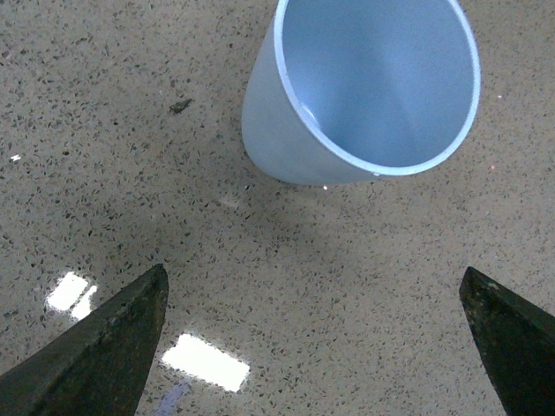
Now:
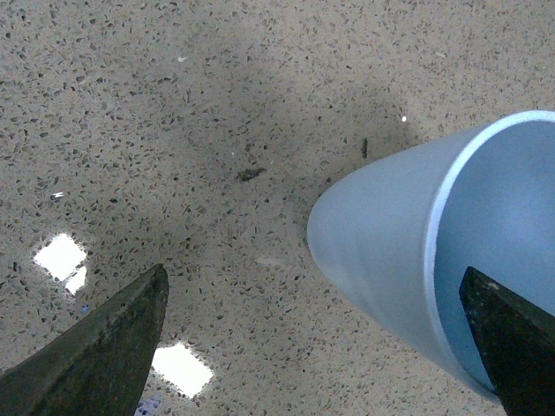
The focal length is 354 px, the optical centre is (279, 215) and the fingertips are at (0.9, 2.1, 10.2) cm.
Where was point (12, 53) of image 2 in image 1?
out of view
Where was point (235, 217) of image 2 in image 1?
[177, 146]
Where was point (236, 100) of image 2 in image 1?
[151, 45]
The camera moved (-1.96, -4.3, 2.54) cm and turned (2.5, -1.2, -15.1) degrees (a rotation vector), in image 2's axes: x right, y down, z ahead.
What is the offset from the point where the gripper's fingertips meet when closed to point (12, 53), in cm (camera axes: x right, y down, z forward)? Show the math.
Same point in image 1: out of view, so can't triangulate
Depth by eye ≈ 14.0 cm
Right of the camera ≈ -10.7 cm
Down from the camera ≈ -6.5 cm
Offset = (right, down, depth) - fingertips = (-10.7, -6.5, 14.0) - (0.9, 2.1, 10.2) = (-11.6, -8.6, 3.8) cm
Between the fingers? no
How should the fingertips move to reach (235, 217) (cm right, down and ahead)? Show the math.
Same point in image 1: (177, 146)
Lens distortion: small
With the camera's turn undone = (177, 146) rotated by (-2.5, 1.2, 15.1) degrees = (205, 139)
Shift in y = 139 - 217 = -78 px
Pixels from centre = 139 - 215 = -76 px
Depth = (focal length * move down - pixels from centre * move ahead) / shift = (354 * (-4.3) - (-76) * 2.54) / (-78) = (-1522.2 - (-193.04)) / (-78) = -1329.16 / (-78) = 17.0 cm
Right of the camera = (x - centre x) * depth / focal length = (235 - 279) * 17.0 / 354 = -2.1 cm
Down from the camera = (y - centre y) * depth / focal length = (217 - 215) * 17.0 / 354 = 0.1 cm
Offset = (right, down, depth) - fingertips = (-2.1, 0.1, 17.0) - (0.9, 2.1, 10.2) = (-3.0, -2.0, 6.8) cm
Between the fingers? no
